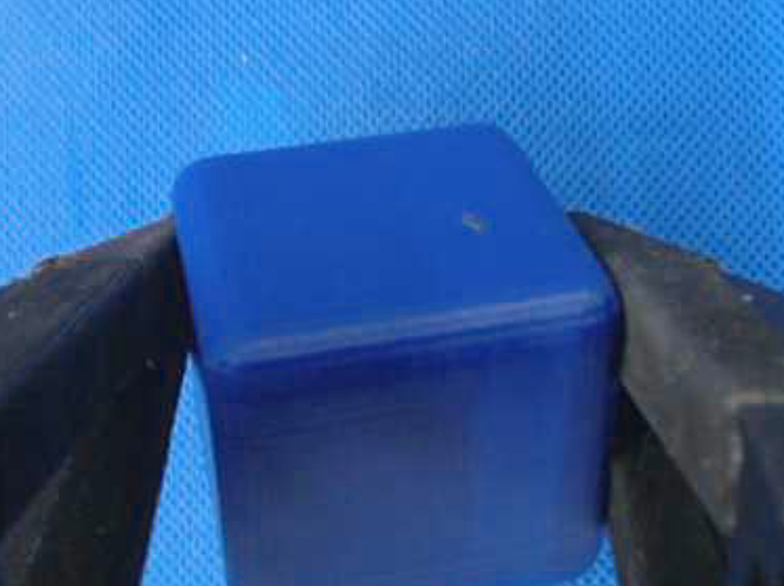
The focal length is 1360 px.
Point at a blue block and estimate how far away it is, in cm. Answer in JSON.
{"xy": [396, 377], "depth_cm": 11.7}
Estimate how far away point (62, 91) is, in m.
0.213
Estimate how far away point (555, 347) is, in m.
0.119
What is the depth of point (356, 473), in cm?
12.2
